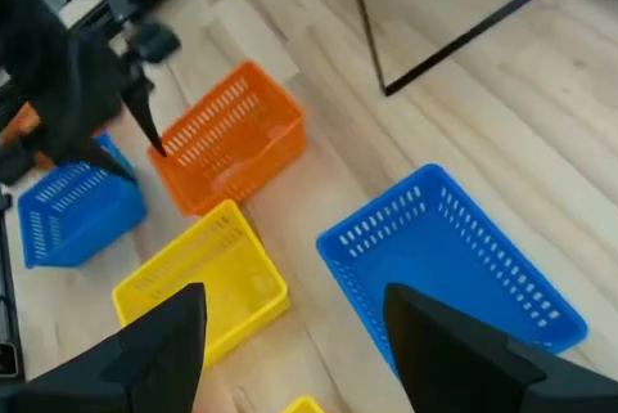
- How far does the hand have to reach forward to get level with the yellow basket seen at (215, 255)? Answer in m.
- Looks like 0.297 m.
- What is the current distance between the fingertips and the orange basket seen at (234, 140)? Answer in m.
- Close to 0.400 m.
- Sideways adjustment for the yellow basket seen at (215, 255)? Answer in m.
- Something like 0.058 m to the left.
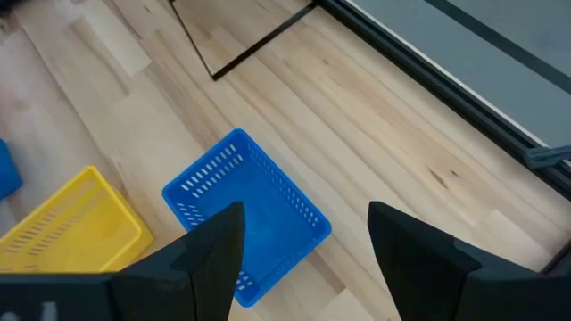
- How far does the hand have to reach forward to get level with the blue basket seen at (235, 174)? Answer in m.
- Looks like 0.244 m.
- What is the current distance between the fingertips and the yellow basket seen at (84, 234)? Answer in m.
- Close to 0.375 m.
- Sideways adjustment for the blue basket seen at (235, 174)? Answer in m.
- Something like 0.071 m to the left.
